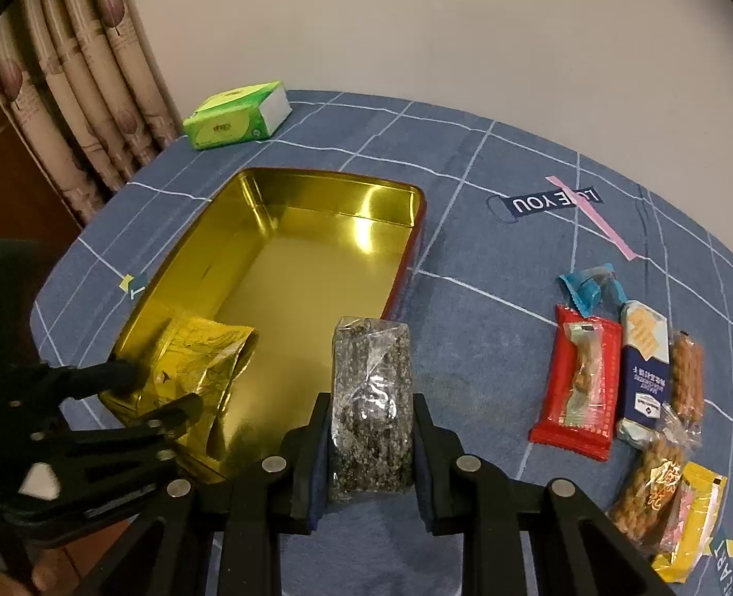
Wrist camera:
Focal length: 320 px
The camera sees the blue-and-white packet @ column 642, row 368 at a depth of 7 in.
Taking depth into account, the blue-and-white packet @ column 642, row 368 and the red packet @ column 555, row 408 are 3 in apart.
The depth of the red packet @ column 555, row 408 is 7 in.
